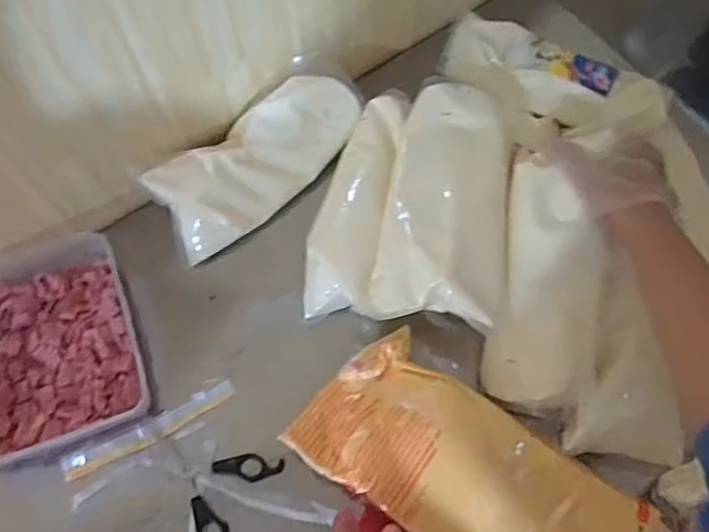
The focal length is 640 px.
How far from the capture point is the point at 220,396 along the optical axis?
24.30 inches

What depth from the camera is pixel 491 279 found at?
579mm

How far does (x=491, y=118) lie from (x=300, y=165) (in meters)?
0.205

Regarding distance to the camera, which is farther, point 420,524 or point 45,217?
point 45,217

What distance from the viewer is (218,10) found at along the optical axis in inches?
21.66

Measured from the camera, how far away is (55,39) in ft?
1.559

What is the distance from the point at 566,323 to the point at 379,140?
26.5 cm

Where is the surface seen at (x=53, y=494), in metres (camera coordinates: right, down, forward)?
(-0.282, 0.214, 0.581)

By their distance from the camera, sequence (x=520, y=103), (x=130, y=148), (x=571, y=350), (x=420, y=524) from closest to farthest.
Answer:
(x=420, y=524) < (x=571, y=350) < (x=130, y=148) < (x=520, y=103)

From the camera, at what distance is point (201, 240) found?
2.198 feet

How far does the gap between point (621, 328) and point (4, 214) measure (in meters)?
0.570

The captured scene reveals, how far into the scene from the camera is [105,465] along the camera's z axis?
592 millimetres

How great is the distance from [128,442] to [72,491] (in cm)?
6.6

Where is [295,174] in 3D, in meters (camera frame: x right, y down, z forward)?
(-0.064, -0.100, 0.690)

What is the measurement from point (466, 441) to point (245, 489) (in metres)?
0.210

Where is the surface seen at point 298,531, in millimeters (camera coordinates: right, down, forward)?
(-52, 242, 580)

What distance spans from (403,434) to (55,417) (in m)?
0.327

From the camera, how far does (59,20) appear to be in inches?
18.32

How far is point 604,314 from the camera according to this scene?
0.547 meters

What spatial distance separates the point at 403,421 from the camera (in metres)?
0.539

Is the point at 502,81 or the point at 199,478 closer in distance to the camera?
the point at 199,478

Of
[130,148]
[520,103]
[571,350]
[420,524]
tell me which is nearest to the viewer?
[420,524]
